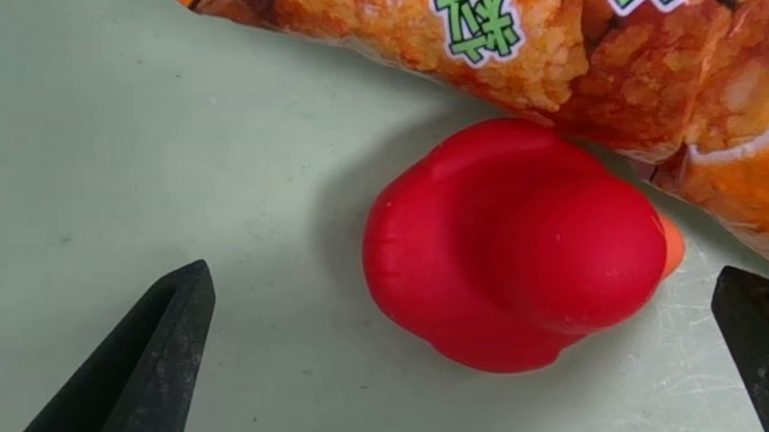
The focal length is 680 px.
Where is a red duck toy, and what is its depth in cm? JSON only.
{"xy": [523, 250], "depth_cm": 10.6}
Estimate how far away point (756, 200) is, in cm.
10.7
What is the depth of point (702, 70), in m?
0.095
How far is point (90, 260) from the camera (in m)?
0.136
